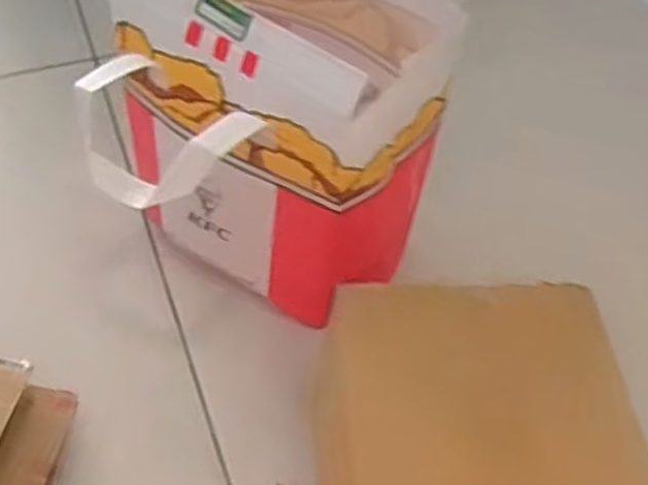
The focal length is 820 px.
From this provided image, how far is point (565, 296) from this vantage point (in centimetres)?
62.7

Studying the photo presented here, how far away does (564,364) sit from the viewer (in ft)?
1.895

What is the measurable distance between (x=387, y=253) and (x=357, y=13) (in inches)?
9.13

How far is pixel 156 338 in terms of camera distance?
812 mm

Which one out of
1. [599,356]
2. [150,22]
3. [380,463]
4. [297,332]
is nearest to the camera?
[380,463]

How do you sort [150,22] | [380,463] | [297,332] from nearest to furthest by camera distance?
1. [380,463]
2. [150,22]
3. [297,332]

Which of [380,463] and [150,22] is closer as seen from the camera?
[380,463]

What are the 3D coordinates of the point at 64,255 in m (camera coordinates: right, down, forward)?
(-0.279, 0.015, 0.871)

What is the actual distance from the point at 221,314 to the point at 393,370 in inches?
11.60

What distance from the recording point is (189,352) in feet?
2.640

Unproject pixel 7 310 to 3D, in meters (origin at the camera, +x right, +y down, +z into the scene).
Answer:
(-0.330, 0.071, 0.846)

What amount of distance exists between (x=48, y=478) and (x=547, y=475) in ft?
1.329

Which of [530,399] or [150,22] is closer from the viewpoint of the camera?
[530,399]

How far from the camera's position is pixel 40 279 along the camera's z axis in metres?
0.864

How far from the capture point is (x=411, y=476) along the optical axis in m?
0.529

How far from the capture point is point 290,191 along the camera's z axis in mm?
677

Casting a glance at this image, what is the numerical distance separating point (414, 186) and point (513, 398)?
0.883 feet

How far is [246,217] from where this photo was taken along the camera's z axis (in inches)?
28.90

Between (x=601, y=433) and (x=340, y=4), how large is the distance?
449mm

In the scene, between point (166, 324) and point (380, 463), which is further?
point (166, 324)

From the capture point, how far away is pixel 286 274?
764mm

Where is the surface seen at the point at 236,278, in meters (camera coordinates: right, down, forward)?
(-0.087, 0.036, 0.816)

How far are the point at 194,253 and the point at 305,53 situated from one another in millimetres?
308
